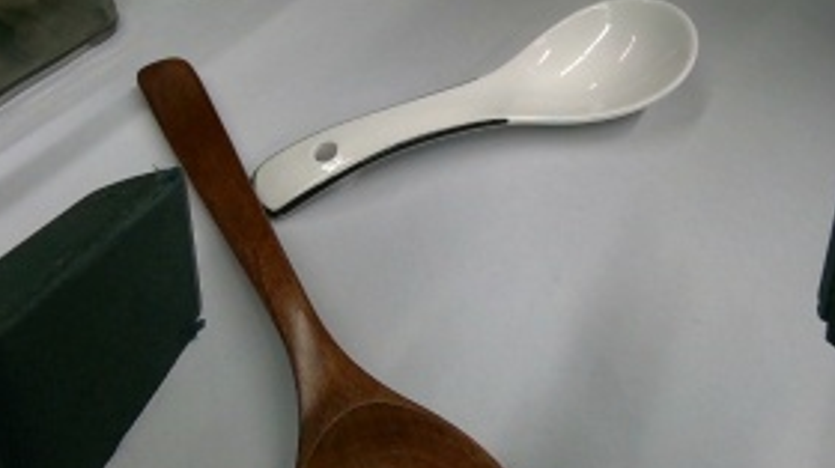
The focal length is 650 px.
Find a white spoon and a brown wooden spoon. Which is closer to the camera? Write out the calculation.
White spoon: at (606, 64), depth ≈ 19.7 cm
Brown wooden spoon: at (383, 454), depth ≈ 11.8 cm
Compare the depths: 11.8 < 19.7
Closer: brown wooden spoon
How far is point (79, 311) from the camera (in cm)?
6.5
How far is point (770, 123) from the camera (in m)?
0.20
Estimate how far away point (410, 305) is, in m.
0.15
